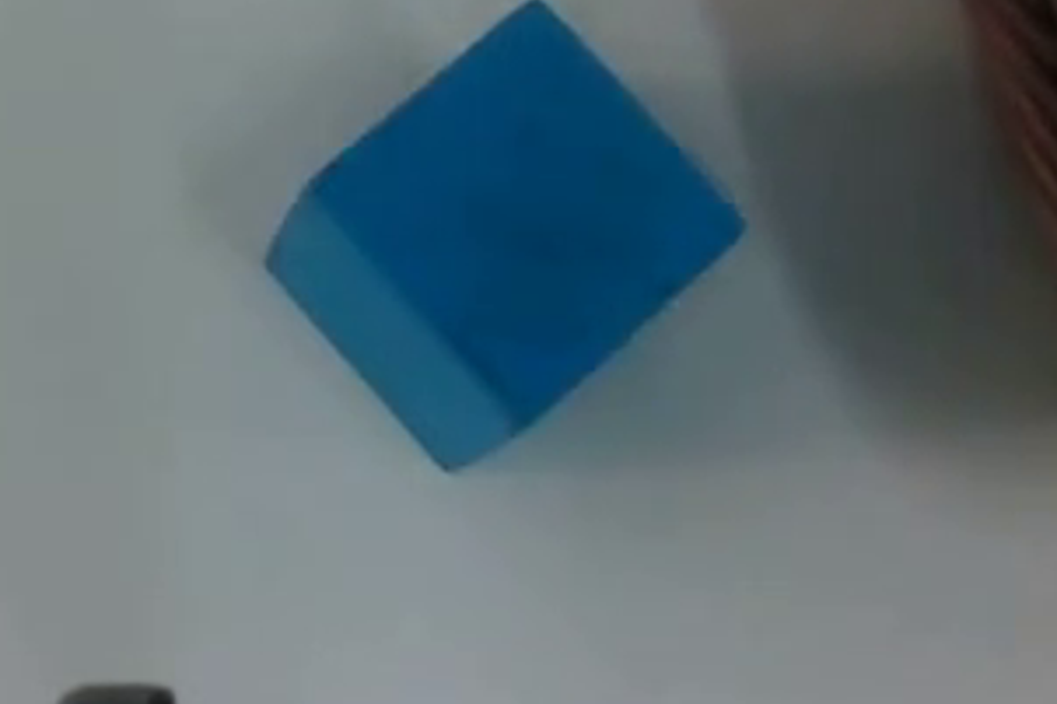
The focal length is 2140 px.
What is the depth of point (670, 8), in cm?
38.2
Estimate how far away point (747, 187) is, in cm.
37.5
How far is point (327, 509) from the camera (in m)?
0.350
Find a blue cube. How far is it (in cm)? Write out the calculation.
Pixel: (509, 225)
Endpoints: (352, 364), (642, 106)
Apparent size = √((642 − 352)² + (364 − 106)²) = 388 px
Real size ≈ 6.3 cm
Distance = focal length × real size ÷ apparent size = 2140 × 6.3 ÷ 388 = 34.7 cm
